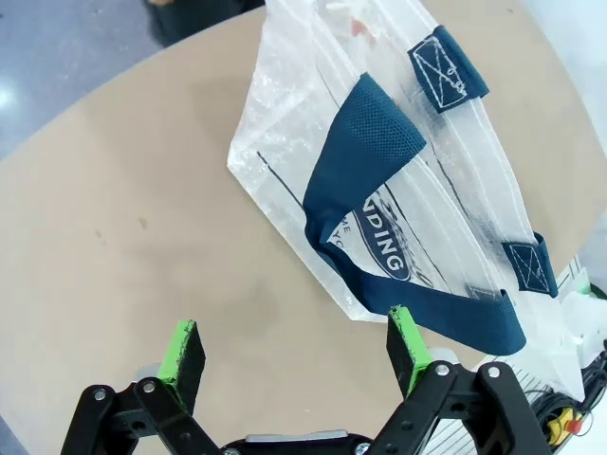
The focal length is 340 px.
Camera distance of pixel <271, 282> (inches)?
It's roughly 15.2 in from the lens.
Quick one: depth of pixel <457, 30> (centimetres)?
Approximately 46.6 cm.
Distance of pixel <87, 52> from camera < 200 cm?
yes
